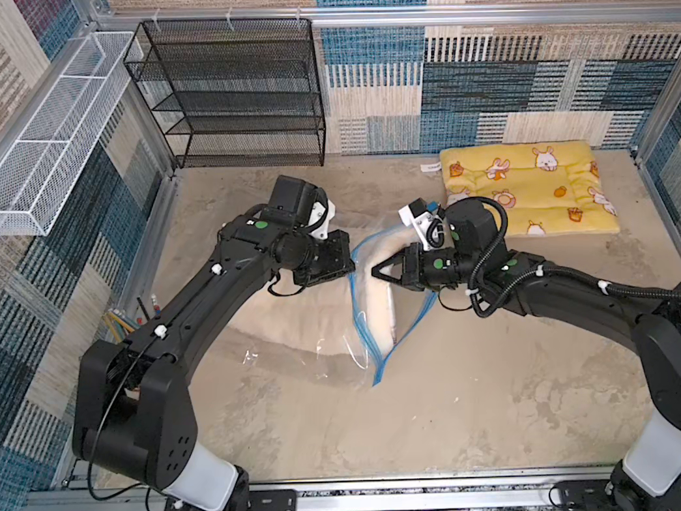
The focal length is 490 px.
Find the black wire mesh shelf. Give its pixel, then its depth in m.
(225, 93), 1.108 m
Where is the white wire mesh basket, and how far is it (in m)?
(30, 188), 0.719 m
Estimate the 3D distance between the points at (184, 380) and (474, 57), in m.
0.862
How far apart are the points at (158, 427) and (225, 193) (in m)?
0.802
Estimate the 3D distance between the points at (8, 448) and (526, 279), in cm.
80.2
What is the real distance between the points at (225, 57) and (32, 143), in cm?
42.0
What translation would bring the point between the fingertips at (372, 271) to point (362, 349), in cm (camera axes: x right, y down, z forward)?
-1.5, 12.2, -3.2
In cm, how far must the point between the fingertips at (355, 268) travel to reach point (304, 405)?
25.6
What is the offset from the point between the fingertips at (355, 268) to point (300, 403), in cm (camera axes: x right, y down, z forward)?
-9.7, 23.7, 1.1
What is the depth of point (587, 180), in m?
1.137
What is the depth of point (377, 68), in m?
1.080
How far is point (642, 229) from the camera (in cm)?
109.6
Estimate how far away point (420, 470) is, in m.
0.795
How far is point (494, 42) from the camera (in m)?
1.033
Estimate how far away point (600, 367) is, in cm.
89.6
